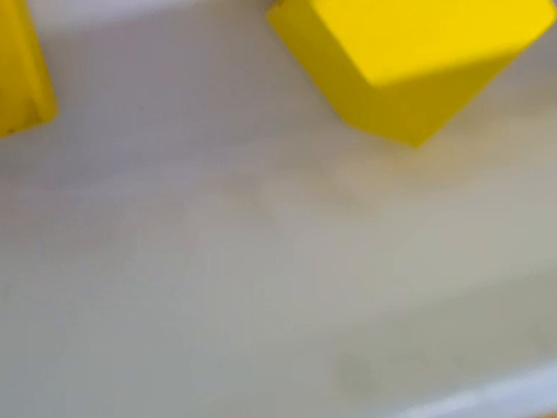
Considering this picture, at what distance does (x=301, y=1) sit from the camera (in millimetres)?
75

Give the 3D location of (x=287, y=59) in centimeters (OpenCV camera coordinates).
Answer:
(0.1, -2.9, 10.1)

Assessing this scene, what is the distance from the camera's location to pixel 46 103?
0.260 feet

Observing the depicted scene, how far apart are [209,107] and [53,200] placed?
36mm

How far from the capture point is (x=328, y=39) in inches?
3.05

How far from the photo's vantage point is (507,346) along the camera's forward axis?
5.7 centimetres

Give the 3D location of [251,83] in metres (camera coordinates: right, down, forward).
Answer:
(-0.006, -0.024, 0.100)

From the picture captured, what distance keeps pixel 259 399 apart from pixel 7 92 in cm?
6.0

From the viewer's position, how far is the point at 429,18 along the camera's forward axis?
0.255 feet

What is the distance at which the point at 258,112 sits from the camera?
0.332 feet

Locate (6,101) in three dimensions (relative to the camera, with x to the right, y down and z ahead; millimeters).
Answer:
(-46, -17, 74)

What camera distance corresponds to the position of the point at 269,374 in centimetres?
5.6

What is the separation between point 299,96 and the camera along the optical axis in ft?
0.338

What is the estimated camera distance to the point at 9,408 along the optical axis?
0.054 metres

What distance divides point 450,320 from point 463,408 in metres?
0.010
